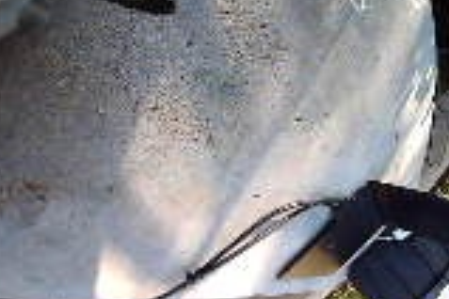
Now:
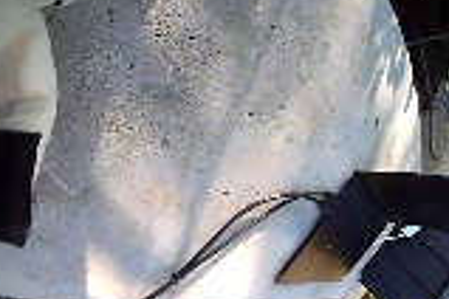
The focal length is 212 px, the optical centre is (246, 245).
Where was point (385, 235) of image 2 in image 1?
[377, 235]
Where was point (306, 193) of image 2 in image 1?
[325, 199]
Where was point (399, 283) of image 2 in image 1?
[384, 282]
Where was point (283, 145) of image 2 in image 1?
[318, 153]
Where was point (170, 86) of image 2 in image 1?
[229, 75]
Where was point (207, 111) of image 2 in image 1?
[259, 111]
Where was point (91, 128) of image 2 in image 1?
[128, 113]
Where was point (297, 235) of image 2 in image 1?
[307, 236]
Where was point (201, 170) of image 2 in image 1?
[239, 173]
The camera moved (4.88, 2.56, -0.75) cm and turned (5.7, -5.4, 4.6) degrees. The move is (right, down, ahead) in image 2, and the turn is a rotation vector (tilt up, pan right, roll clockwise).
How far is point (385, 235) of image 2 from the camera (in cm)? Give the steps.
Match in image 1: (377, 235)
Lens distortion: too large to triangulate
Depth: about 67.0 cm
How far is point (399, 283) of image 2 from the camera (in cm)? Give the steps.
Match in image 1: (384, 282)
Lens distortion: too large to triangulate
Depth: about 62.0 cm
